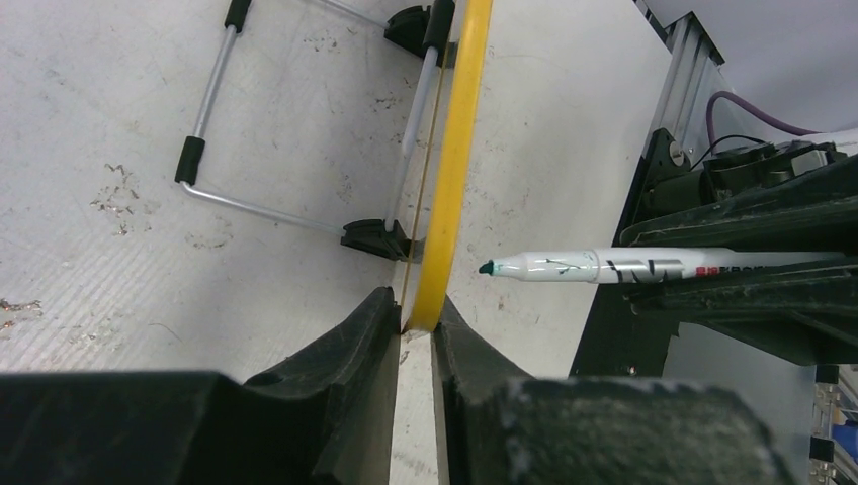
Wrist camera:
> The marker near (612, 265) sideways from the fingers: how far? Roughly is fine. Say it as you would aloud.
five centimetres to the right
